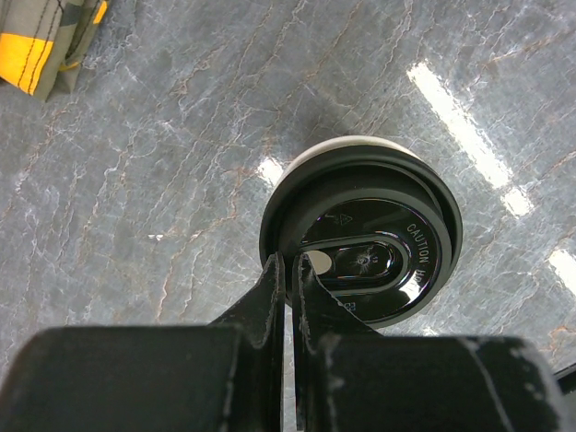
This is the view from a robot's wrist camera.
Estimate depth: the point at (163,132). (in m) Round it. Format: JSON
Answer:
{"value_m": 0.27}
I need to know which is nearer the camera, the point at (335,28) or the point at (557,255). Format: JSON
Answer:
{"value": "point at (335,28)"}
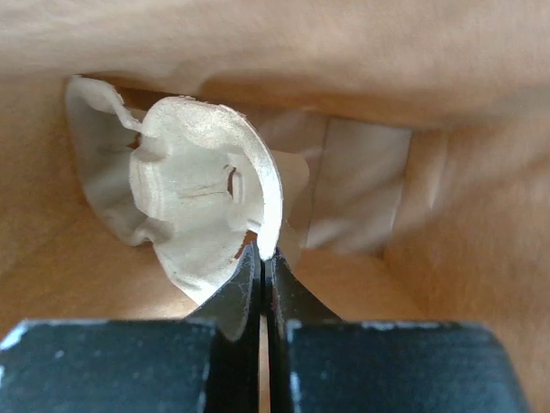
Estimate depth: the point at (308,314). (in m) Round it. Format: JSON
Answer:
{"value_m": 0.08}
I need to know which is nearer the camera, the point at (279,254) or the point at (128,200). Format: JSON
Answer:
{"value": "point at (279,254)"}
